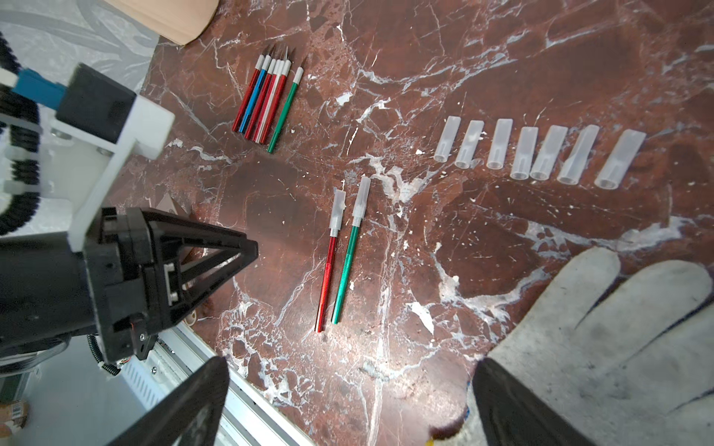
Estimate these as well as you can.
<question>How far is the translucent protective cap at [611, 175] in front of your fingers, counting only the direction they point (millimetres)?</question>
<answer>109 millimetres</answer>
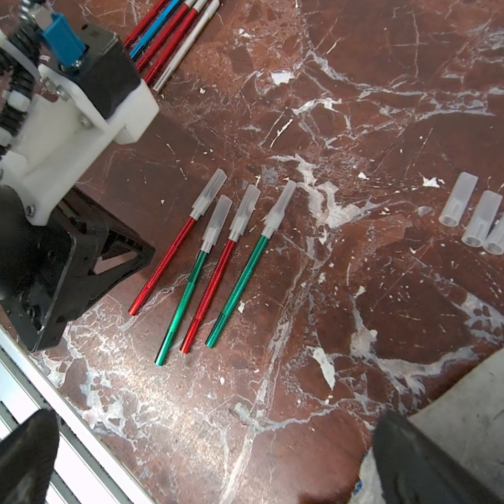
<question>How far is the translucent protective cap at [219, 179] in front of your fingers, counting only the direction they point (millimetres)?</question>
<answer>217 millimetres</answer>
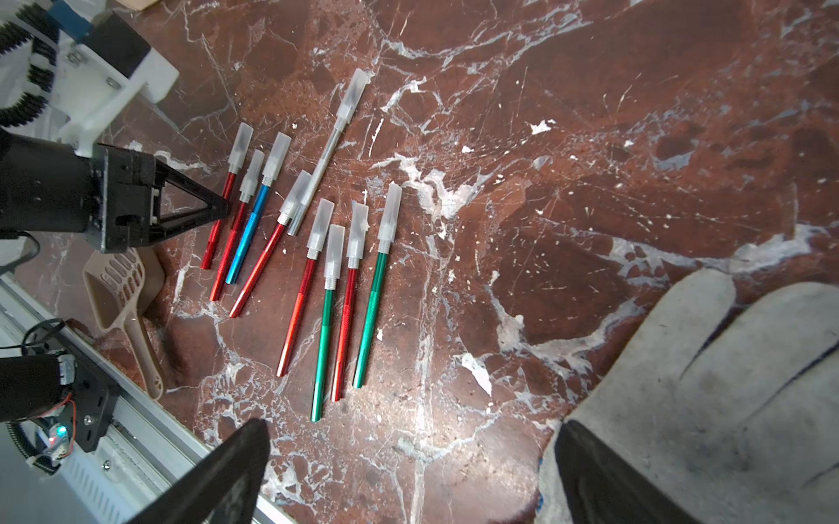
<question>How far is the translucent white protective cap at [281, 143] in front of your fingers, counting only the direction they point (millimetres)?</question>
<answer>228 millimetres</answer>
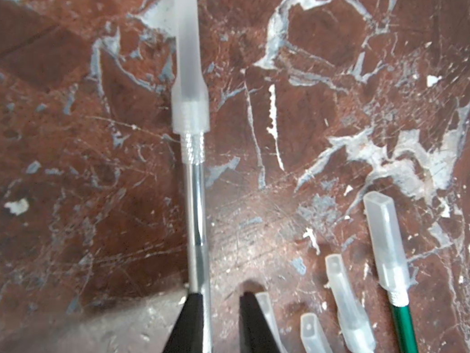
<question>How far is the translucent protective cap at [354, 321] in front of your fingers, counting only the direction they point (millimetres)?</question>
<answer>17 millimetres</answer>
